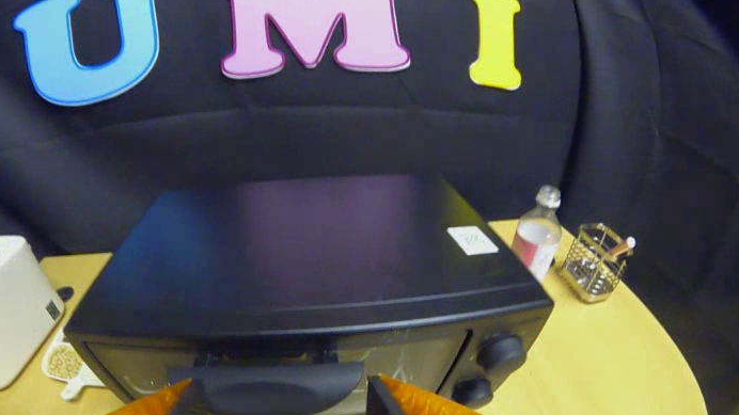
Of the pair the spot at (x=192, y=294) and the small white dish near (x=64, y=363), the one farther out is the small white dish near (x=64, y=363).
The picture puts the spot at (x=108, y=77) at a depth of 19.8 inches.
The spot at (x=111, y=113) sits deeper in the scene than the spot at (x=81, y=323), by 15.3 inches.
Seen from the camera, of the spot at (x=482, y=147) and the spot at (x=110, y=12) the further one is the spot at (x=482, y=147).
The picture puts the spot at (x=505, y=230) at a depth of 25.7 inches.
